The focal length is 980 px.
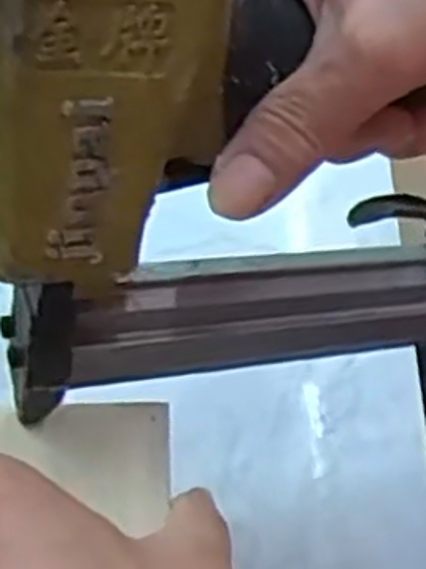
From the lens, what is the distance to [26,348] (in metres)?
0.287

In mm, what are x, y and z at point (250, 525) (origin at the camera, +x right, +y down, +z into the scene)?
(14, 88, 363)

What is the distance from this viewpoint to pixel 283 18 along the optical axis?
248mm

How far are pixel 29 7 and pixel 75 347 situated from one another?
0.379ft

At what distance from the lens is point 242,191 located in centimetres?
25.4

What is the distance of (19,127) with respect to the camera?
0.223 m

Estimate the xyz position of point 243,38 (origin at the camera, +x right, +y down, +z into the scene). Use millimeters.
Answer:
(8, -62, 245)

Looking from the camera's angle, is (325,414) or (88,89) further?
(325,414)

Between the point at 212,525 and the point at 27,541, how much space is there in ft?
0.217

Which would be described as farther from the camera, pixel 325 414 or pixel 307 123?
pixel 325 414

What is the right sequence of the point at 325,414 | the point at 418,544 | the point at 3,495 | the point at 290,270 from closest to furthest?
the point at 3,495, the point at 290,270, the point at 418,544, the point at 325,414

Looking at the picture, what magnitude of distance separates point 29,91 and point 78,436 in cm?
13.2

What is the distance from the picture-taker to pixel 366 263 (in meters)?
0.325

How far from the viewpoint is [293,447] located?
15.22 inches

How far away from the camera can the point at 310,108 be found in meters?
0.242

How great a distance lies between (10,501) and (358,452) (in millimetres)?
183

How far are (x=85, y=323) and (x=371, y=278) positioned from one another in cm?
9.7

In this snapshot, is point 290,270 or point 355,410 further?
point 355,410

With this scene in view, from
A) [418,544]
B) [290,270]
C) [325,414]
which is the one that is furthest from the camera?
[325,414]

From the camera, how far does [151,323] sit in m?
0.300

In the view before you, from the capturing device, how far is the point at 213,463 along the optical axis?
1.257ft

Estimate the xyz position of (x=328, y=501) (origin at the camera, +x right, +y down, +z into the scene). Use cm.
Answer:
(4.4, 8.2, 37.0)
